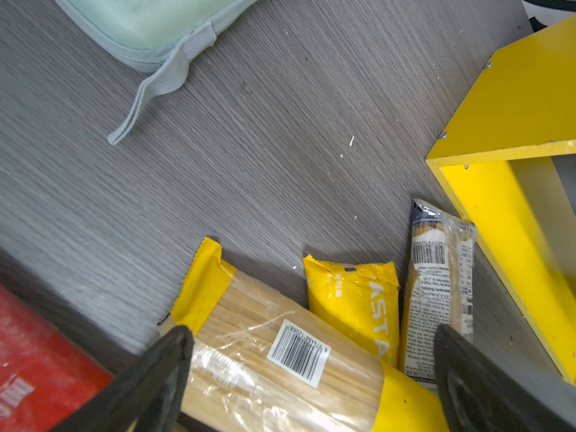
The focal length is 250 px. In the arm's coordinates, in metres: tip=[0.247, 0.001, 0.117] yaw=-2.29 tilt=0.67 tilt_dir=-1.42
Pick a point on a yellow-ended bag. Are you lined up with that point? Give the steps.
Yellow-ended bag: pixel (271, 344)
Going straight down, the gripper lands at: (250, 283)
Offset right in the picture ≈ 0.013 m
Offset up in the picture ≈ -0.039 m
Picture right, in the arm's axes = (cos(yaw), sin(yaw)) = (cos(-2.29), sin(-2.29)) = (-0.659, -0.752)
Picture up, in the arm's axes = (-sin(yaw), cos(yaw)) = (0.752, -0.659)
Move = offset right * picture right + offset up * picture up = 0.013 * (-0.659, -0.752) + (-0.039) * (0.752, -0.659) = (-0.038, 0.016) m
New position = tip + move = (0.247, 0.001) + (-0.038, 0.016) = (0.209, 0.017) m
Distance to move = sqrt((-0.038)^2 + 0.016^2) = 0.041 m
Lined up (within 0.02 m)? 0.041 >= 0.02, so no
